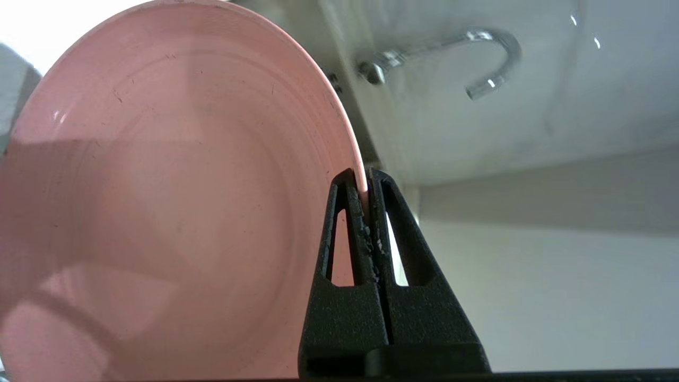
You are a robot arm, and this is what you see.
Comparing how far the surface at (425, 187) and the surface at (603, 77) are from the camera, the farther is the surface at (425, 187).
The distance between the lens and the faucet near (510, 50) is 677 millimetres.
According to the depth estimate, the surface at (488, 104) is 796 millimetres from the camera.
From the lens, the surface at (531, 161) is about 870 millimetres away.
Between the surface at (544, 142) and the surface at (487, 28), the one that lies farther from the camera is the surface at (544, 142).
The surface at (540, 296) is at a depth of 674 millimetres.
